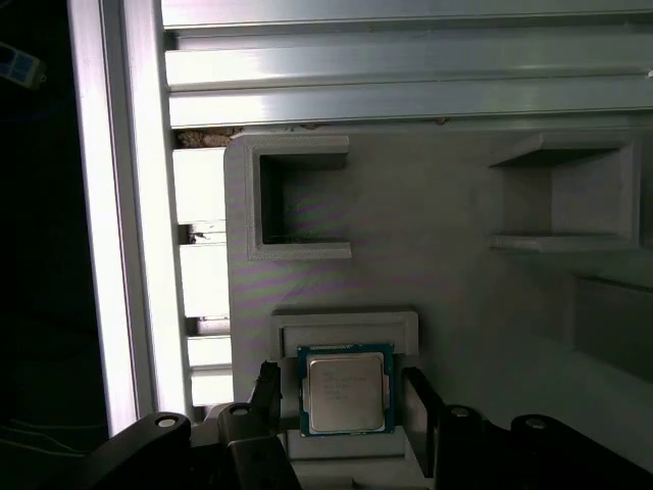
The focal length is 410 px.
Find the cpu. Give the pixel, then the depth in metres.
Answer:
(347, 394), 0.157 metres

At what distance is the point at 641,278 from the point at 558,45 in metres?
0.105

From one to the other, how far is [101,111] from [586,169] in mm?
190

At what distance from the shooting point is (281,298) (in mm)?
167

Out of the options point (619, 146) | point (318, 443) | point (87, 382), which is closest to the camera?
point (619, 146)

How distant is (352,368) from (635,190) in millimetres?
113

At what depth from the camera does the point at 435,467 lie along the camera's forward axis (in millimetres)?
99

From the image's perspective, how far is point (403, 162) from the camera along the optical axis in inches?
6.46

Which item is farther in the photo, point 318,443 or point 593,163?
point 318,443

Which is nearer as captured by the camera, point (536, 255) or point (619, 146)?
point (619, 146)

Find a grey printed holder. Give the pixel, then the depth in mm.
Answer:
[406, 334], 158 mm

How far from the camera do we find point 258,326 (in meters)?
0.168

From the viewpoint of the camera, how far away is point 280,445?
0.289 feet

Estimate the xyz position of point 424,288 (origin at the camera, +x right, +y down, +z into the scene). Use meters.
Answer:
(0.042, 0.015, 0.168)

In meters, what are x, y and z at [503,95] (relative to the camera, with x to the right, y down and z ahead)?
(0.076, -0.067, 0.170)

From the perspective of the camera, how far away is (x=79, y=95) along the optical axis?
0.165 metres

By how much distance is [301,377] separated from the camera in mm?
158

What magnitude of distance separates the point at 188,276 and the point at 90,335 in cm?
100.8

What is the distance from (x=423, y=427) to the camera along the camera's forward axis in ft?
0.378
